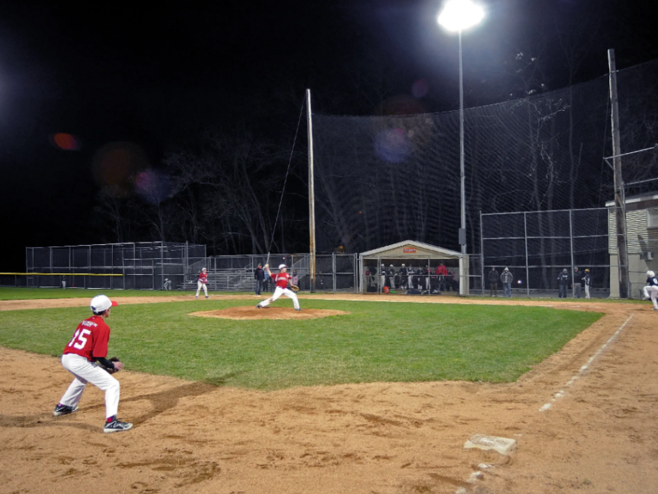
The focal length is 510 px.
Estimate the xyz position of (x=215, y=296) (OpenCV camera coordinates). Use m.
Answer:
(-6.19, 2.66, 27.24)

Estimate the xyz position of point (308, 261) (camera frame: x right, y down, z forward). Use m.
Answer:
(-1.33, 0.88, 31.88)

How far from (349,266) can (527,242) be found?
428 inches

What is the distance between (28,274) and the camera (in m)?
38.3

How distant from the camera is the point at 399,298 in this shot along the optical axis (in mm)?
24596

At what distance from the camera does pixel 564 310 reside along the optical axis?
17.6 meters

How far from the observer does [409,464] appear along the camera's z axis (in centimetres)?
432

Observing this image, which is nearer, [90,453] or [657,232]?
[90,453]

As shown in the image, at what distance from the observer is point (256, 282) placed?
30.6 meters

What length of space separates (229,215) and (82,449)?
3810 cm

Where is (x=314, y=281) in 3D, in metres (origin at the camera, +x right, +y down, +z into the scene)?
(-0.87, 1.99, 28.89)

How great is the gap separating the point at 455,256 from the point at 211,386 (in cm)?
2122

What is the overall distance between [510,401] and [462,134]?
2146 centimetres

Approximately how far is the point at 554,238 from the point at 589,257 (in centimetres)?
187

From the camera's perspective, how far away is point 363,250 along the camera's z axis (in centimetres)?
3431

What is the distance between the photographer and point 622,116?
25310 millimetres

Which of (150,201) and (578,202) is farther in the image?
(150,201)

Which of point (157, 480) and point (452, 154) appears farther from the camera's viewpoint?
point (452, 154)

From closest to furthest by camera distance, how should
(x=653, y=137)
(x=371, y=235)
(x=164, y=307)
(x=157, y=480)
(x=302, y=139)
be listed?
1. (x=157, y=480)
2. (x=164, y=307)
3. (x=653, y=137)
4. (x=371, y=235)
5. (x=302, y=139)

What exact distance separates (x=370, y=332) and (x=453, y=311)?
6.00 m

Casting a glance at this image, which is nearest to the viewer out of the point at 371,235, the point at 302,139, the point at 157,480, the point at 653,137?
the point at 157,480

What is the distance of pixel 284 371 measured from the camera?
7978 mm

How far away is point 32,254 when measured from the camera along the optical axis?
3941 cm
